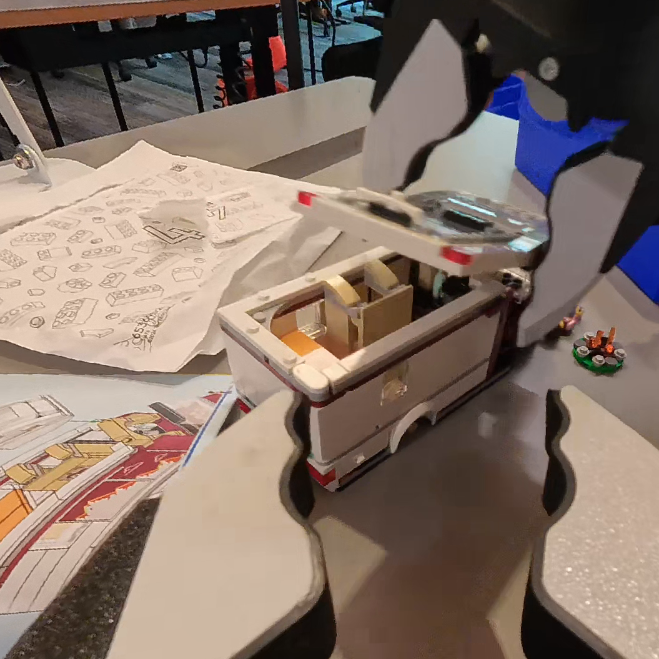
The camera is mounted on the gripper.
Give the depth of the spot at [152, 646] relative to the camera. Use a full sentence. The spot at [152, 646] has a depth from the camera of 6.4cm.
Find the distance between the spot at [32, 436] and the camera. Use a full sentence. Measured from the camera, the spot at [32, 436] is 21.2cm away.
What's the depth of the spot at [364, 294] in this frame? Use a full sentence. The image puts the spot at [364, 294] at a depth of 23.8cm.
